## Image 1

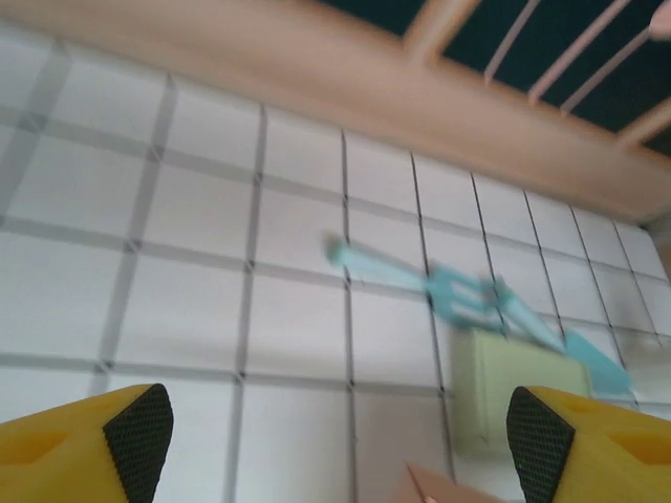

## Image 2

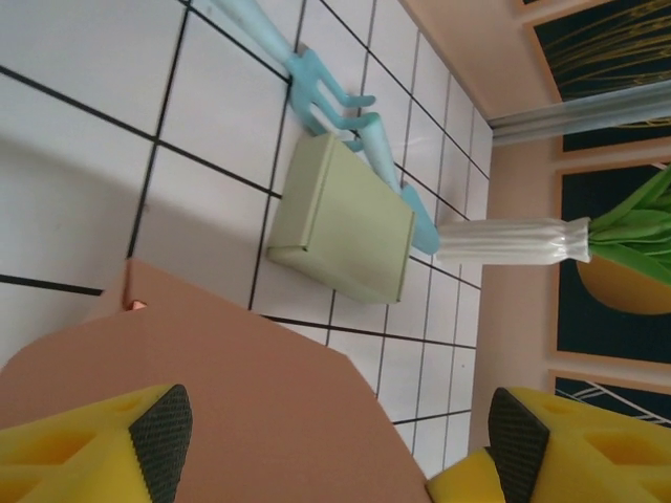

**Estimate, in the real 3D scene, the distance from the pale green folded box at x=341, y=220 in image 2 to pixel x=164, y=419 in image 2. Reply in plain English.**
271 millimetres

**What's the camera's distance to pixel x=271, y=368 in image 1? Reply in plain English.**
Approximately 348 millimetres.

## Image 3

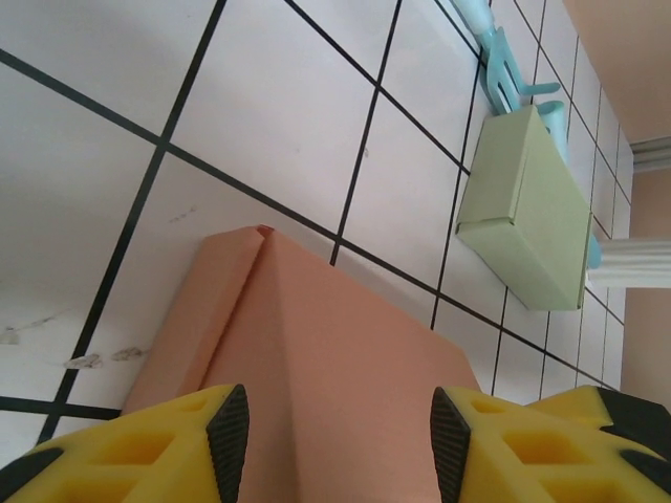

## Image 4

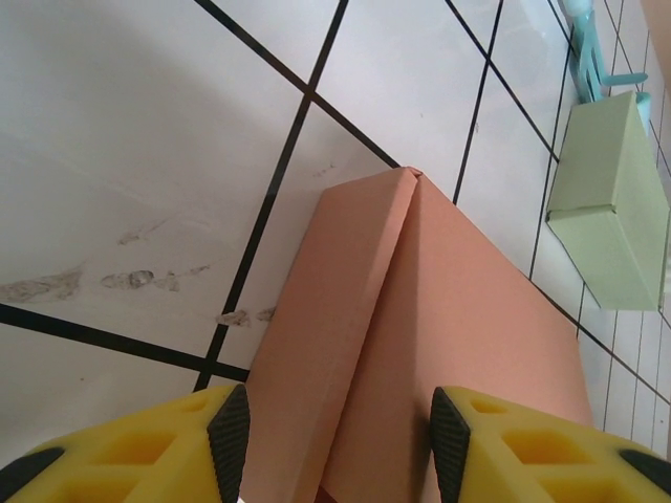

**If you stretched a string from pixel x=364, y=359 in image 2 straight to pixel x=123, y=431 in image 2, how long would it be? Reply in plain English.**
That's roughly 387 millimetres.

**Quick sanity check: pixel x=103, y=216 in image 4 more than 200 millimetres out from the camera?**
No.

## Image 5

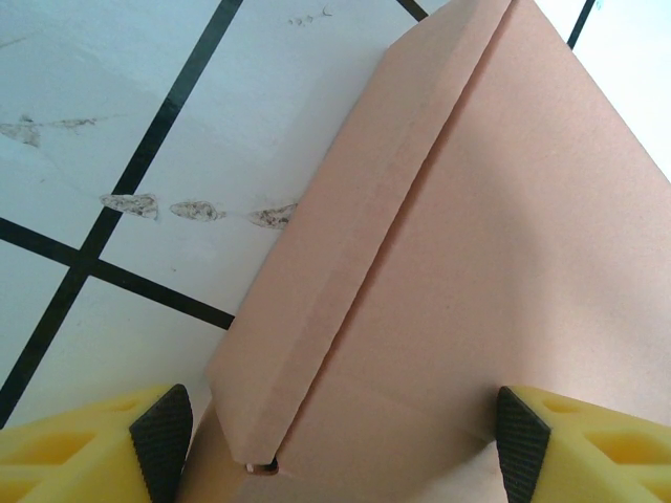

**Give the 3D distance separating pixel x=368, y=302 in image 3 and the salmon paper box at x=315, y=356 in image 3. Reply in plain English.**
About 48 millimetres, straight-line.

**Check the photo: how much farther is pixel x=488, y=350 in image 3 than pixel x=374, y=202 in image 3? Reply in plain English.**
Around 88 millimetres deeper.

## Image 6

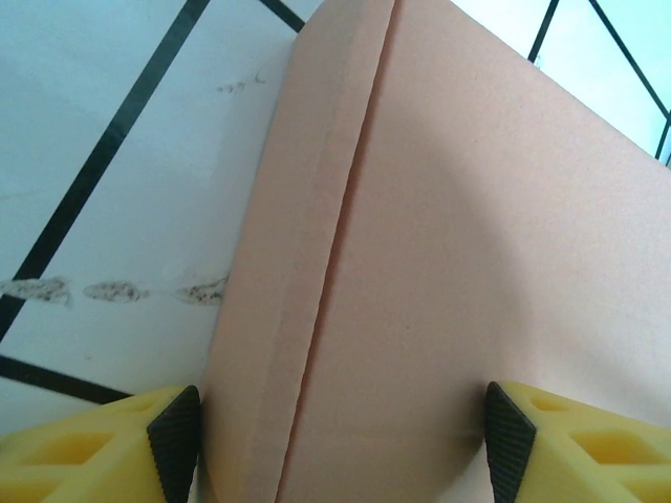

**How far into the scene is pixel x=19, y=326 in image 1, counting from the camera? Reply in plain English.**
Approximately 287 millimetres.

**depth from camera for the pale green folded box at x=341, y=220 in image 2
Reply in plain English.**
Somewhere near 343 millimetres.

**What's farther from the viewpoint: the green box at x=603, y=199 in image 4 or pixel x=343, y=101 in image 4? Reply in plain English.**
The green box at x=603, y=199 in image 4, I'd say.

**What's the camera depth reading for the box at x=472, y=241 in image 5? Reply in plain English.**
Roughly 83 millimetres from the viewpoint.

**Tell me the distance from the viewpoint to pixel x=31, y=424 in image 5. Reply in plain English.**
71 millimetres.

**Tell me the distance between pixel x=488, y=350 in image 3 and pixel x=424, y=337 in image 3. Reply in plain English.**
That's roughly 155 millimetres.

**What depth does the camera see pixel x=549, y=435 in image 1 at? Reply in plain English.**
About 77 millimetres from the camera.

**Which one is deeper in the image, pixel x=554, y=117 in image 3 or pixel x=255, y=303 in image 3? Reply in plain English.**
Pixel x=554, y=117 in image 3, it's more distant.

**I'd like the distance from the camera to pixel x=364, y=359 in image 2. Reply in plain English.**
441 millimetres.

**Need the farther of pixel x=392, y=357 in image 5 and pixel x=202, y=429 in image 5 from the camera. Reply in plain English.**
I think pixel x=202, y=429 in image 5.

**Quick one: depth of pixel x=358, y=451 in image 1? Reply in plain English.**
That's 348 millimetres.

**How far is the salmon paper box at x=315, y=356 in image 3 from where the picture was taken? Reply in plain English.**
It's 137 millimetres away.

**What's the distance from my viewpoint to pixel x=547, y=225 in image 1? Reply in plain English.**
Its depth is about 605 millimetres.

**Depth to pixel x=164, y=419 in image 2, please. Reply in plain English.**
I'd estimate 82 millimetres.

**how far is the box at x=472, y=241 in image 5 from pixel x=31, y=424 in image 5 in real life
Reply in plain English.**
I'd say 87 millimetres.

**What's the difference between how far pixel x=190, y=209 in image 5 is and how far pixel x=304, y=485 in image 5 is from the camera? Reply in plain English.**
About 22 millimetres.

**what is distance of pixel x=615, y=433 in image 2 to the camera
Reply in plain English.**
Roughly 69 millimetres.

